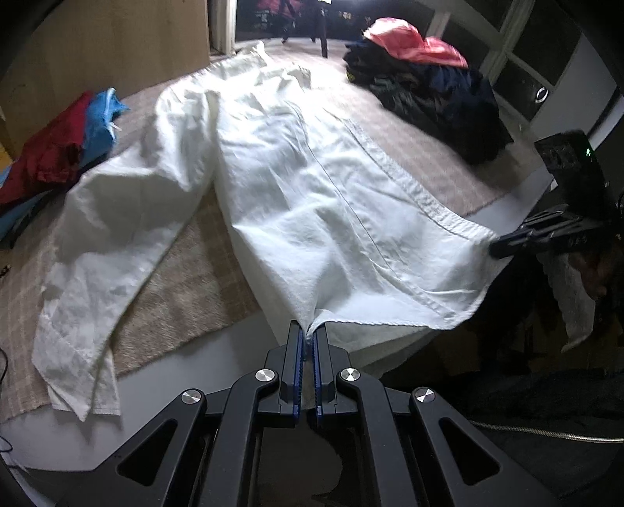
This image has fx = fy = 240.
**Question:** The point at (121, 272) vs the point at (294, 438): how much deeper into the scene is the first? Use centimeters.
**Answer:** 2.6 cm

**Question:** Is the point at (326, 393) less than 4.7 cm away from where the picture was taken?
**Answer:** no

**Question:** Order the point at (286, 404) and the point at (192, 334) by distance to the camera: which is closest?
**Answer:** the point at (286, 404)

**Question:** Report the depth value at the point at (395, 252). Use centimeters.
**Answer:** 19.3 cm

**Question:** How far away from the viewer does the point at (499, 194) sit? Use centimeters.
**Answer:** 30.9 cm

